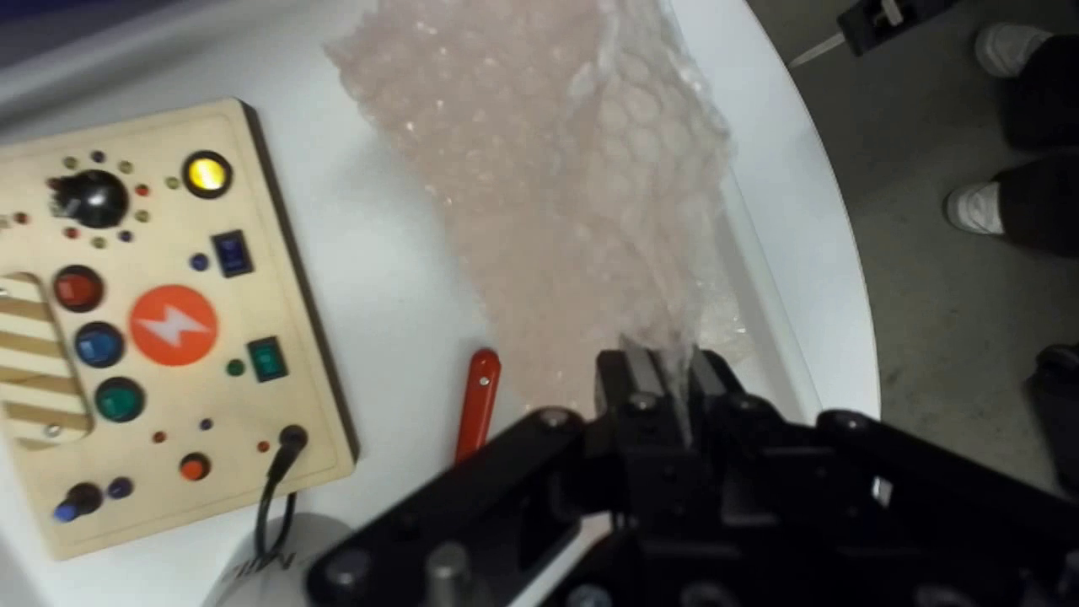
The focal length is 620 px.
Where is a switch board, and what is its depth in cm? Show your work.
Pixel: (168, 404)
Opposite edges: (89, 128), (205, 518)
Apparent size = sqrt((205 - 89)^2 + (518 - 128)^2) = 407 px
True size: about 20.4 cm
Depth = focal length * true size / apparent size = 620 * 20.4 / 407 = 31.1 cm
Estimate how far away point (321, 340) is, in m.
0.335
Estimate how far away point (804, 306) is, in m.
0.384
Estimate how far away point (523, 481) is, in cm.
10.2
